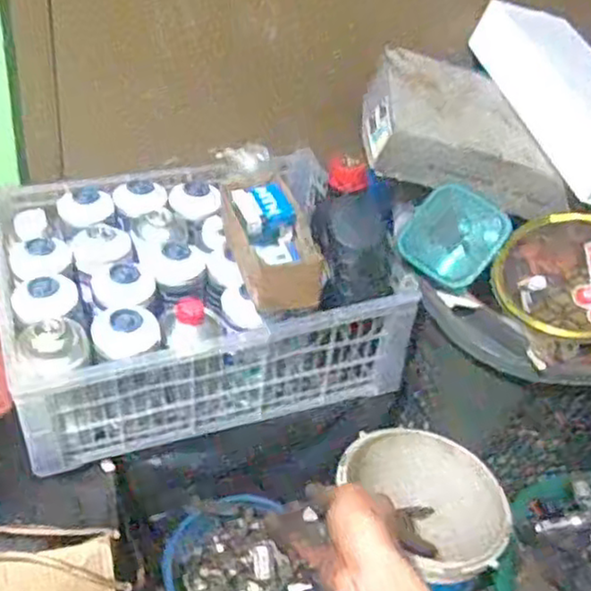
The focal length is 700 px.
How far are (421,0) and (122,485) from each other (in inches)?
27.24

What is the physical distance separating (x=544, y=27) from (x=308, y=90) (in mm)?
289

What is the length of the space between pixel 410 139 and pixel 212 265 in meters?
0.247

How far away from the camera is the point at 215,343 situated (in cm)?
67.7

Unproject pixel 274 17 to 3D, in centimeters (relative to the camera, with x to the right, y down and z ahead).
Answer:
(-2.8, -34.4, 90.7)

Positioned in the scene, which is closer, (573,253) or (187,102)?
(573,253)

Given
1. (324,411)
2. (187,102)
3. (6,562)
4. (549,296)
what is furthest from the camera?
(187,102)

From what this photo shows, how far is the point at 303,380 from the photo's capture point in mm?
769

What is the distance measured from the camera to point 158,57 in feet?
2.861

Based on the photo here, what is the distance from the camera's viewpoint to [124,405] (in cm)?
68.7

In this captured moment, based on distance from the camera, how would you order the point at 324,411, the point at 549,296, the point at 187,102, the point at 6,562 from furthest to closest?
1. the point at 187,102
2. the point at 324,411
3. the point at 549,296
4. the point at 6,562

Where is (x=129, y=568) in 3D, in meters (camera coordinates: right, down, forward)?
(-0.184, 0.303, 0.746)

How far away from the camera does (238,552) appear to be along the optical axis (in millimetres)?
771

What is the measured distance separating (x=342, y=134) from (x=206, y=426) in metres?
0.454

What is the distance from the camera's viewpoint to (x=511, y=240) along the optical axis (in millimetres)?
743

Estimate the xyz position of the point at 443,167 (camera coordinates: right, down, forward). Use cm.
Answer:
(15.2, -13.2, 76.3)

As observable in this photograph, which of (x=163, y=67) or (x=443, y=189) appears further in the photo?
(x=163, y=67)

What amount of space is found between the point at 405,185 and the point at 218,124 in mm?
293

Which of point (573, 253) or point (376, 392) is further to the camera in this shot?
point (376, 392)

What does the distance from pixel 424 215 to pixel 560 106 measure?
0.215 m

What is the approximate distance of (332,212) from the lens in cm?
71.5

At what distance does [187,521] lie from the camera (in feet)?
2.572

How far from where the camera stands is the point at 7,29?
74.9cm
